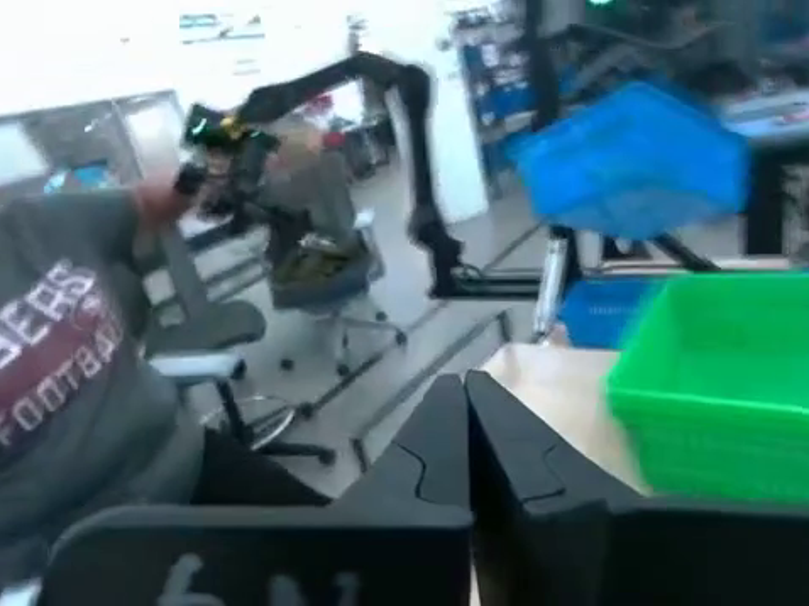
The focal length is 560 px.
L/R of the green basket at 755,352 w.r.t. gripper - Right.
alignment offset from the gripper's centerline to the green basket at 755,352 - 21.9 cm to the right, then 9.9 cm down.
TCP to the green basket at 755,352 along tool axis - 22.7 cm.
